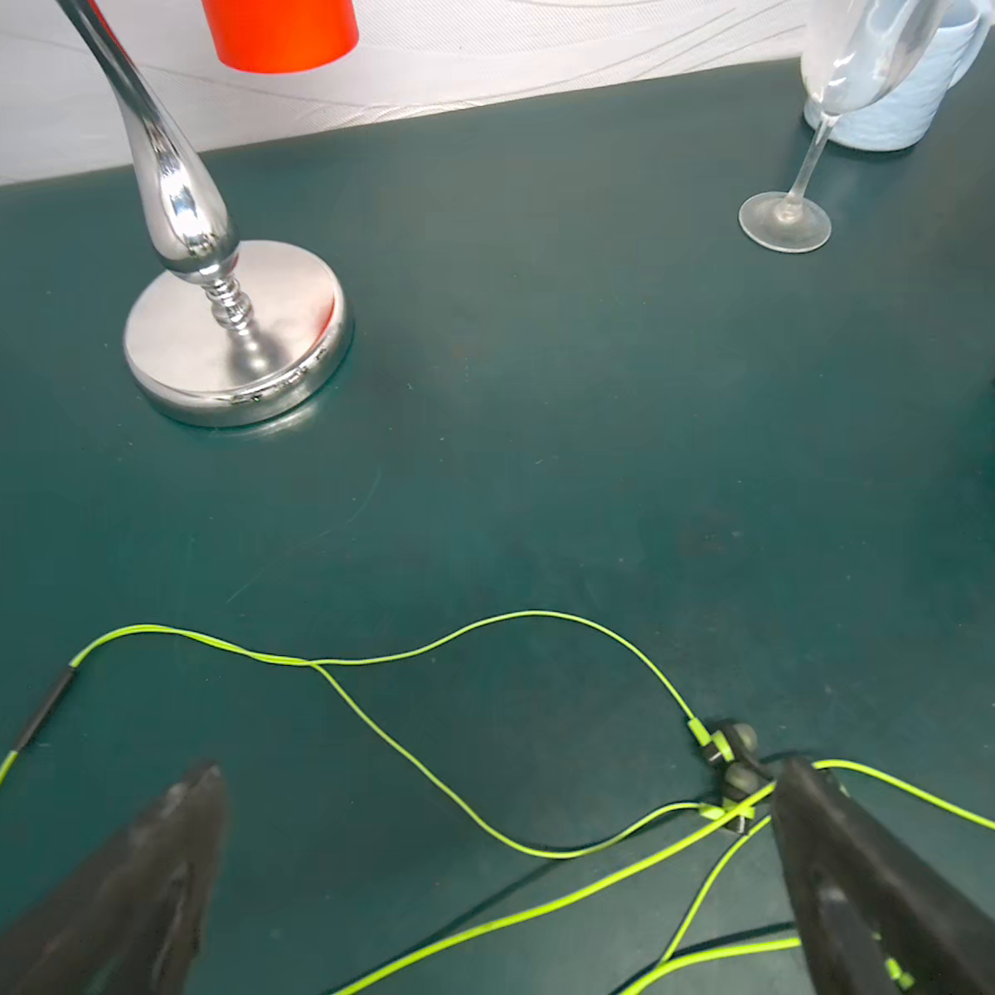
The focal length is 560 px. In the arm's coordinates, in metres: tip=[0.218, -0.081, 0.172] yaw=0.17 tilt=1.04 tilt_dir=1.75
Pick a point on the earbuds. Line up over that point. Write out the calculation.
Earbuds: at (730, 749)
Going straight down, the gripper lands at: (503, 835)
Error right in the image ≈ 0.098 m
Error up in the image ≈ 0.029 m
Image right, in the arm's axes = (cos(yaw), sin(yaw)) = (cos(0.17), sin(0.17)) = (0.986, 0.169)
Image up, in the arm's axes = (-sin(yaw), cos(yaw)) = (-0.169, 0.986)
Move = error right × image right + error up × image up = 0.098 × (0.986, 0.169) + 0.029 × (-0.169, 0.986) = (0.092, 0.045) m
Target = tip + move = (0.218, -0.081) + (0.092, 0.045) = (0.310, -0.036) m
Length of the move = √(0.092² + 0.045²) = 0.102 m
Lined up to begin with (within 0.02 m)? 0.102 ≥ 0.02, so no
